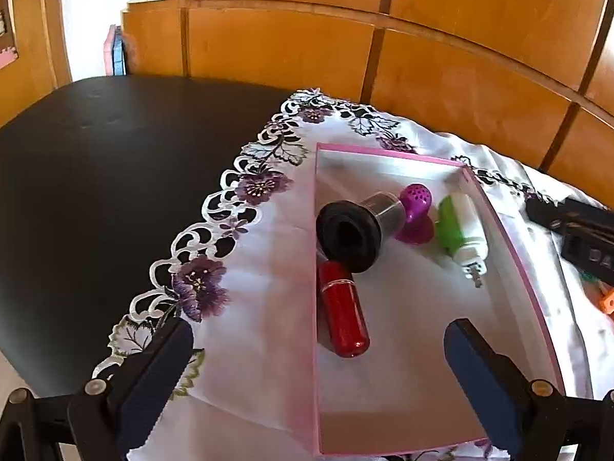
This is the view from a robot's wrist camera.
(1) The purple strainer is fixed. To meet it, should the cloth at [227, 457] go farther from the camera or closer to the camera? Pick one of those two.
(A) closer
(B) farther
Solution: B
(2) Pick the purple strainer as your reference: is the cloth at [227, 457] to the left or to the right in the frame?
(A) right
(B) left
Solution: B
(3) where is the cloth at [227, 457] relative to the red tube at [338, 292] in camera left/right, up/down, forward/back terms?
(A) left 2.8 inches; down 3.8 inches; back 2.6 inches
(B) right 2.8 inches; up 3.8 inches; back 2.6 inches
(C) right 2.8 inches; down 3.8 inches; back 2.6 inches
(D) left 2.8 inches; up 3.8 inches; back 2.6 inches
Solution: A
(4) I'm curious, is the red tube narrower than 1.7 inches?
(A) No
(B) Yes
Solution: B
